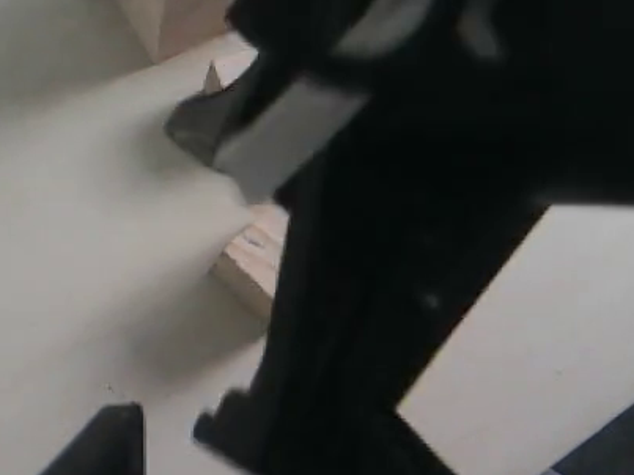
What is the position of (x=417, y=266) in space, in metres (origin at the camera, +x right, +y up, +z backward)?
(0.014, -0.004, -0.109)

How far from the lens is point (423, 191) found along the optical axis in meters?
0.105

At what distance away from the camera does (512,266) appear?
467 millimetres

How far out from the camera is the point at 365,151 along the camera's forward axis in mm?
105

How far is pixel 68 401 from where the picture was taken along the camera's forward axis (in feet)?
1.264

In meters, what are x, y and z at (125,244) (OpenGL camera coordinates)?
(-0.104, -0.004, -0.412)

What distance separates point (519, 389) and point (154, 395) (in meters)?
0.205

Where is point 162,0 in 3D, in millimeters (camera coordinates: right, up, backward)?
(-75, 116, -377)

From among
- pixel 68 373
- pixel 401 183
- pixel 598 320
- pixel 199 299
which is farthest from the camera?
pixel 598 320

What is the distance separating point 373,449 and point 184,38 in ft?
1.204

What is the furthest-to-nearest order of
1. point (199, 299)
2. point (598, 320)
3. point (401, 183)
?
1. point (598, 320)
2. point (199, 299)
3. point (401, 183)

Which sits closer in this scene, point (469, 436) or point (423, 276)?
point (423, 276)

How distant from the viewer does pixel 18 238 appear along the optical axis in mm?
398

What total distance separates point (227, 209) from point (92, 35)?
0.127 m

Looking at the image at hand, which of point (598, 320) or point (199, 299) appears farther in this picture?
point (598, 320)

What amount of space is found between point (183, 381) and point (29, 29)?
0.216 metres

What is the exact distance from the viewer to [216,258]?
0.423 metres

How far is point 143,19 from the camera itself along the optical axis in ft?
1.369

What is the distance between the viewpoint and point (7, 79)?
41.8 centimetres

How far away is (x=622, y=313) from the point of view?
1.566ft

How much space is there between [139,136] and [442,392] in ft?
0.728

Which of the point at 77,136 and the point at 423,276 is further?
the point at 77,136
